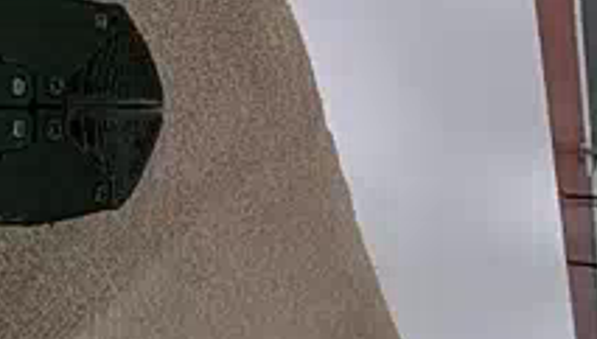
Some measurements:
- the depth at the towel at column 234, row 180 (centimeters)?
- About 25.8 cm.
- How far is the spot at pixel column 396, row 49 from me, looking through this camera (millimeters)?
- About 344 mm.
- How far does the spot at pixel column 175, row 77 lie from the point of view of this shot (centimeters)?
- About 22.7 cm.
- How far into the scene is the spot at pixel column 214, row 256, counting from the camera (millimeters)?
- About 257 mm.
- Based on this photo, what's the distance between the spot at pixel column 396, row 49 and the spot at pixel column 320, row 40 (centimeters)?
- About 6.8 cm.
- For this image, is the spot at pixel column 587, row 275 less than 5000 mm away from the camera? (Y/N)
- Y.
